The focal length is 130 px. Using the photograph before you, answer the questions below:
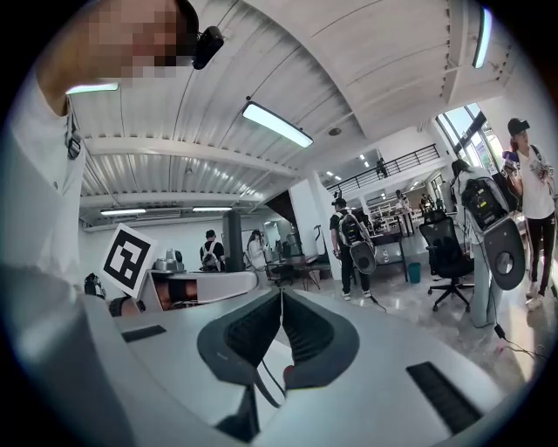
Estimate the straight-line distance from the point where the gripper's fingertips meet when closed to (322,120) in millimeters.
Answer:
2512

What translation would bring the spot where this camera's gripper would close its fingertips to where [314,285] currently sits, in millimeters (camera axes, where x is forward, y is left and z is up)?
(2692, -746, -1327)

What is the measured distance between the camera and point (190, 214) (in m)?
4.06

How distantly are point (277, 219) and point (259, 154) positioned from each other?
11.229 ft

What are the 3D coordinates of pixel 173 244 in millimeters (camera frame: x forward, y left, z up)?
(3477, 3447, -599)

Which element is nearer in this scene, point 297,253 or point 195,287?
point 195,287

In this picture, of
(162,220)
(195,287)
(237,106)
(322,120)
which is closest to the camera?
(195,287)

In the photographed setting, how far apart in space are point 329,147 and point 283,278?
349.3 centimetres

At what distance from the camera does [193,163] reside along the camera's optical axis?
80.25 inches

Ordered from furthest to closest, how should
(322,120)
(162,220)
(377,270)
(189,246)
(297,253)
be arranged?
(297,253) → (189,246) → (162,220) → (377,270) → (322,120)

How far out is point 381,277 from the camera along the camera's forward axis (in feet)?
7.00

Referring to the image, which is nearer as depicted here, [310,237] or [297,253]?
[310,237]

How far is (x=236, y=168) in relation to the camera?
265.2 cm

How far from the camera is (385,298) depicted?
4.808 feet

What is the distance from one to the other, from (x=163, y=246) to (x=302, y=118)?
485.3 centimetres

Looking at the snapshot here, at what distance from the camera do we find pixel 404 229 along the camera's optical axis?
11.311 feet

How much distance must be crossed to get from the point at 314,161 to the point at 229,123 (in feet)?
6.91

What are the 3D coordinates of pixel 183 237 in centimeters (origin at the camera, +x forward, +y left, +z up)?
(373.6, 321.6, -41.9)

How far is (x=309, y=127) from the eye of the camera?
188.5 cm

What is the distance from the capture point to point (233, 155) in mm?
2073

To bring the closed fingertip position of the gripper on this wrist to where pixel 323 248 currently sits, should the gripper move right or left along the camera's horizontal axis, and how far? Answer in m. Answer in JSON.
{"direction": "right", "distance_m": 1.137}

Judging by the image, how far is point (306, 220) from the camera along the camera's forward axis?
375.0 centimetres

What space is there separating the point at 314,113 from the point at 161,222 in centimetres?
462.9

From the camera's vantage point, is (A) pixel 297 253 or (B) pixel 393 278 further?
(A) pixel 297 253

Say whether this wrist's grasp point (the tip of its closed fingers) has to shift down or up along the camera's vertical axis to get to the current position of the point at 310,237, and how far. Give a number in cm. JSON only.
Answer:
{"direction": "down", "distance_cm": 29.0}

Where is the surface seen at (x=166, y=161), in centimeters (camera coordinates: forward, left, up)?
(172.2, 197.9, 109.0)

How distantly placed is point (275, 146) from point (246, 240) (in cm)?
256.3
